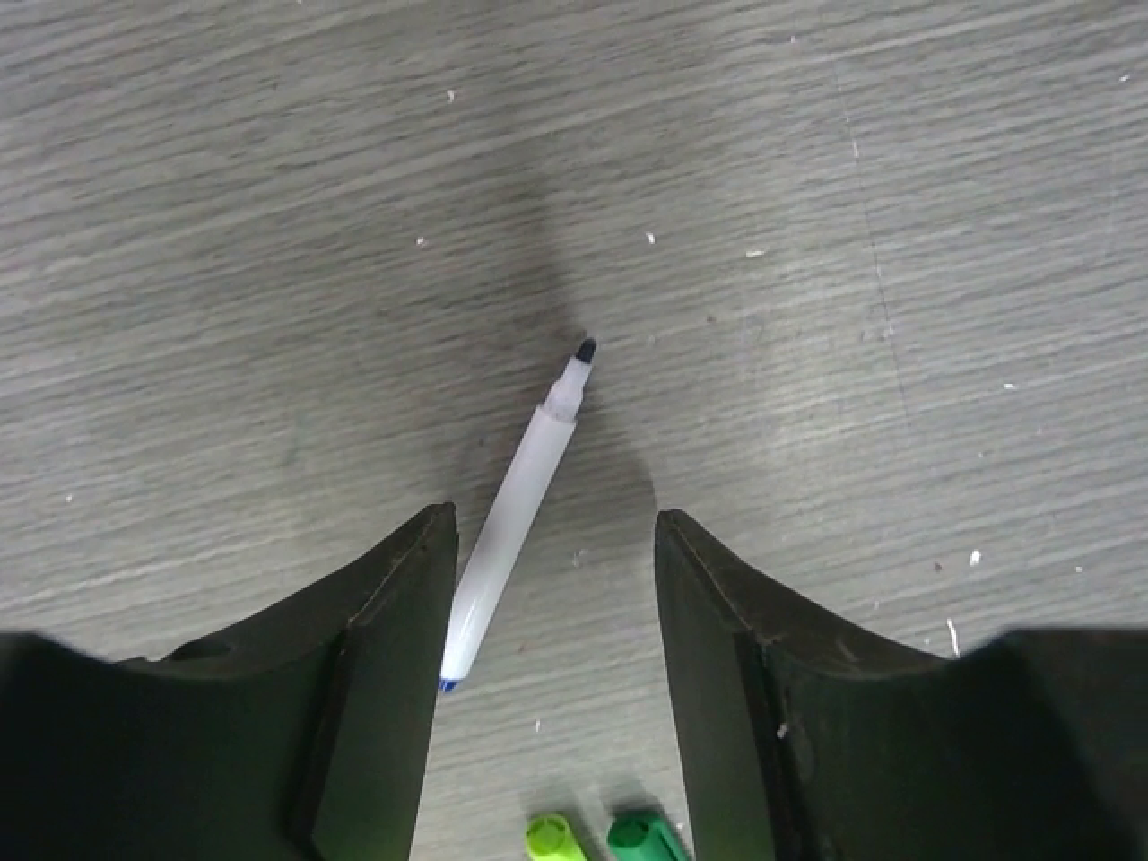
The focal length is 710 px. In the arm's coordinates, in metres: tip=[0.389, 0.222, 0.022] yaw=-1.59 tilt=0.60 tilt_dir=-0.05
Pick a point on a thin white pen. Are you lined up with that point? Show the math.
Thin white pen: at (547, 434)
Going straight down, the gripper lands at: (554, 508)
Offset right in the picture ≈ -0.001 m
Offset up in the picture ≈ 0.018 m
Picture right, in the arm's axes = (cos(yaw), sin(yaw)) = (cos(-1.59), sin(-1.59)) = (-0.019, -1.000)
Picture up, in the arm's axes = (-sin(yaw), cos(yaw)) = (1.000, -0.019)
Move = offset right × picture right + offset up × picture up = -0.001 × (-0.019, -1.000) + 0.018 × (1.000, -0.019) = (0.018, 0.001) m
Target = tip + move = (0.389, 0.222) + (0.018, 0.001) = (0.407, 0.223) m
Distance to move = √(0.018² + 0.001²) = 0.018 m
Lined up (within 0.02 m)? 0.018 < 0.02, so yes
